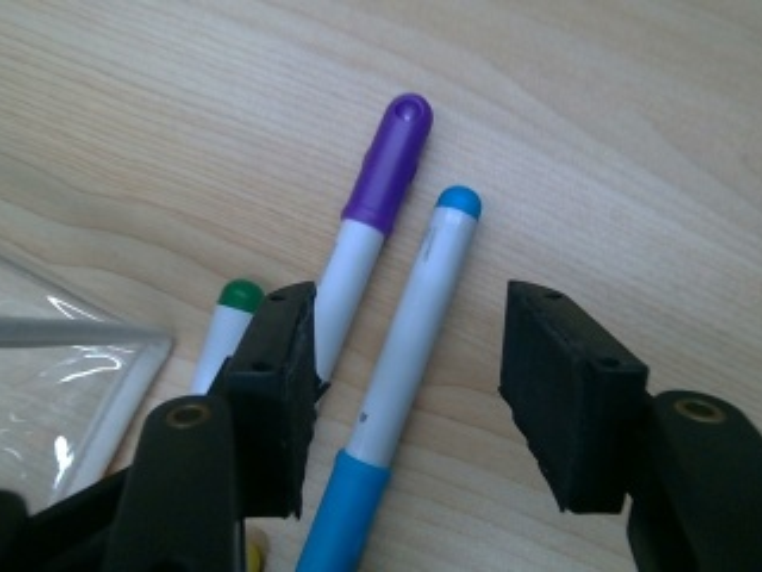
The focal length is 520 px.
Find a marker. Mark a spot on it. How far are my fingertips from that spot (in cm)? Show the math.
Where the fingertips would meet: at (406, 316), depth ~ 11.2 cm
Marker: at (339, 530), depth ~ 14.9 cm
Forward = object depth - fingertip depth = 14.9 - 11.2 = 3.7 cm
Right of the fingertips ~ -1.7 cm
Down from the fingertips ~ 6.4 cm
Total distance = sqrt(forward**2 + right**2 + down**2) = sqrt(3.7**2 + (-1.7)**2 + 6.4**2) = 7.6 cm
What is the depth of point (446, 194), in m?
0.16
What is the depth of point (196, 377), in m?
0.16
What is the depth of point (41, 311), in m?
0.18
